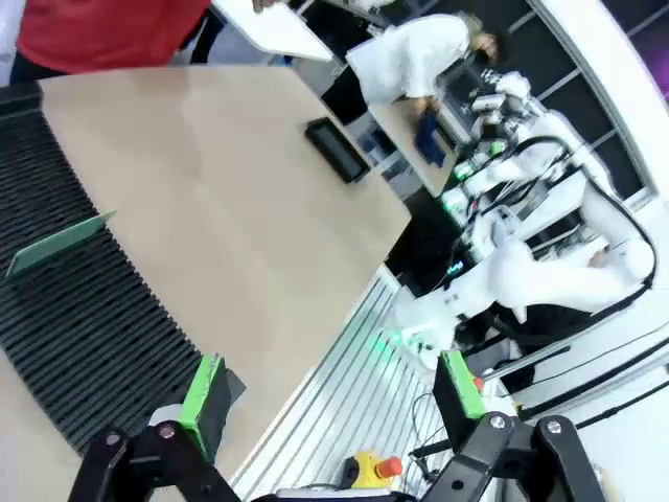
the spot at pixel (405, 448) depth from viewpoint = 79 cm
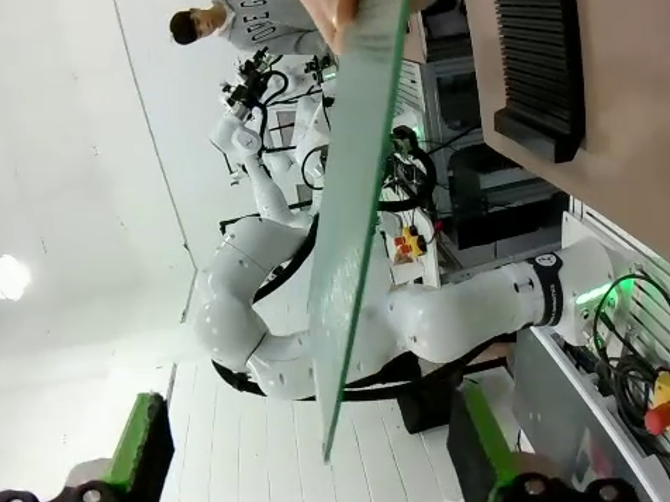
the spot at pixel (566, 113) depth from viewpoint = 57 cm
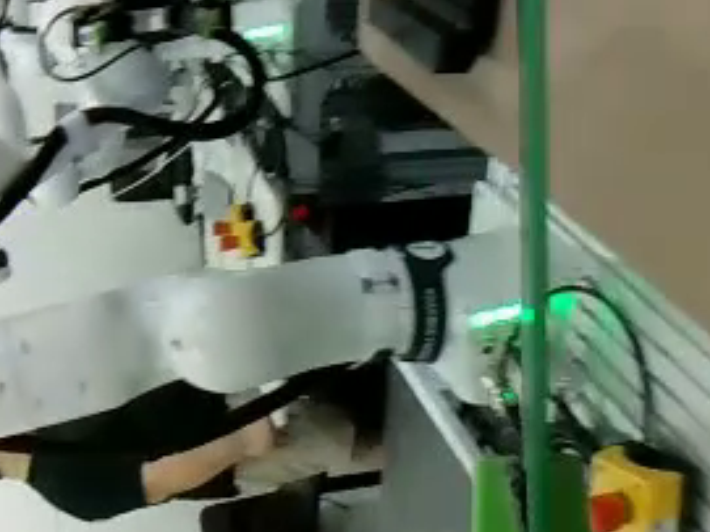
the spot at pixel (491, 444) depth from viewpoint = 110 cm
